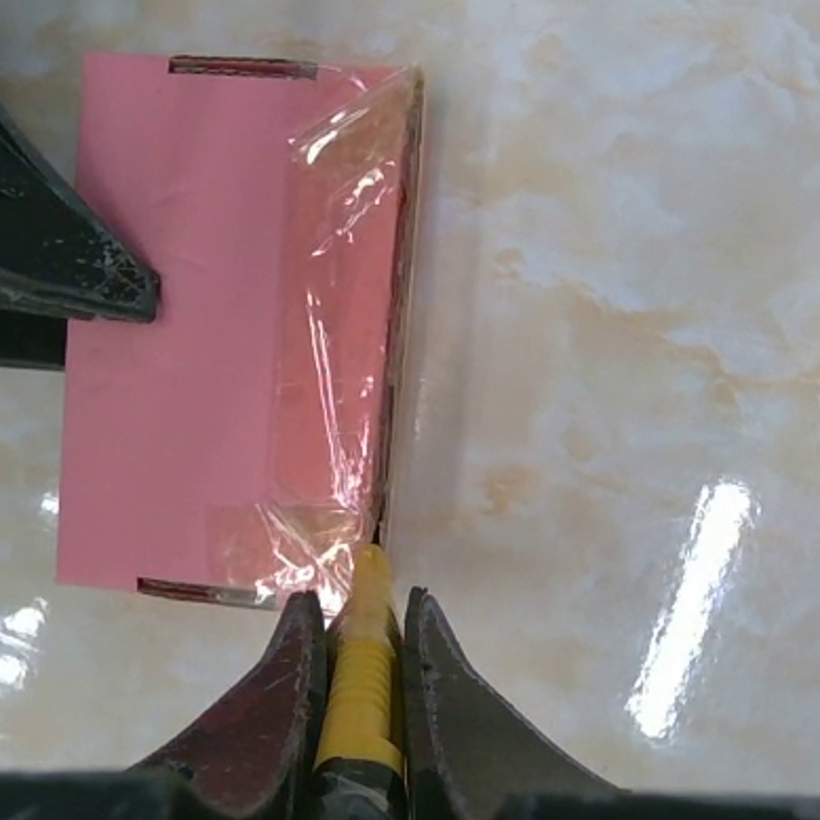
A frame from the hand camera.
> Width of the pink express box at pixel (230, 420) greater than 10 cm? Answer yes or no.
No
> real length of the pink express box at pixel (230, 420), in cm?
About 12.7 cm
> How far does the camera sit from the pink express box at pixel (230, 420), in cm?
About 19.7 cm
